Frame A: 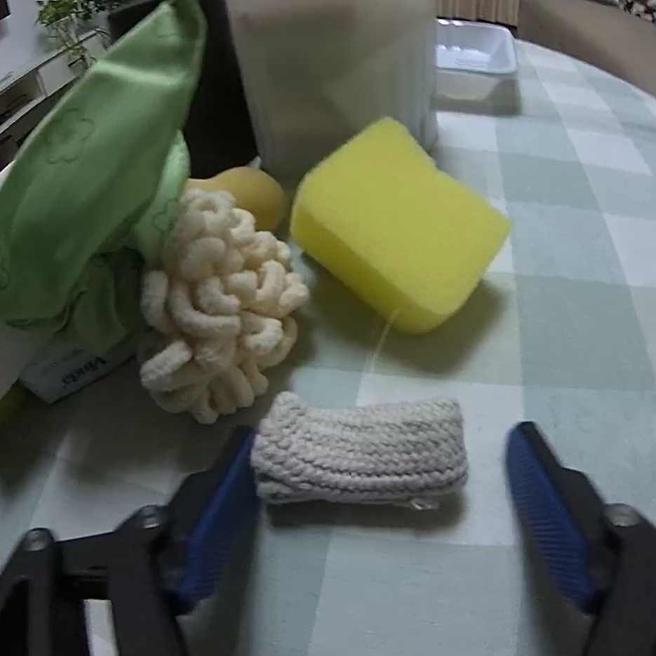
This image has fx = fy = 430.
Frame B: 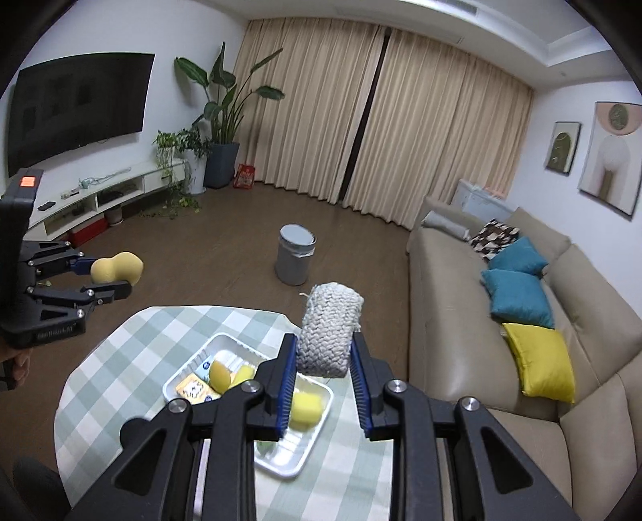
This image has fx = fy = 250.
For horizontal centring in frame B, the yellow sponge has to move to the right.
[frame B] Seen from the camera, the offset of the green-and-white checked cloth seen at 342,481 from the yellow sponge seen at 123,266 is 217 mm to the right, 348 mm down and 128 mm forward.
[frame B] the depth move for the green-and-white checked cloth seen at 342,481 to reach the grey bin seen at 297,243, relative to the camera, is farther
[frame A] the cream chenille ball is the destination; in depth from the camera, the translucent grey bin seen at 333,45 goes closer
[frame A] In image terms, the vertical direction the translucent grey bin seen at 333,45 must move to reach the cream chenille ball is down.
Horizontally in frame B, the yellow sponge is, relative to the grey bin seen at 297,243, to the left.
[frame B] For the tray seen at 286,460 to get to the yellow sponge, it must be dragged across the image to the left.
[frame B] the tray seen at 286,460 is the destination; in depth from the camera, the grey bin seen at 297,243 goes closer
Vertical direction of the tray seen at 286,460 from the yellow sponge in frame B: down
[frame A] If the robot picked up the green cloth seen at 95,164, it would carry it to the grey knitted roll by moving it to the right in the frame.
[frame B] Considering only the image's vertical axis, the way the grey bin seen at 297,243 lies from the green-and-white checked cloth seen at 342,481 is up.
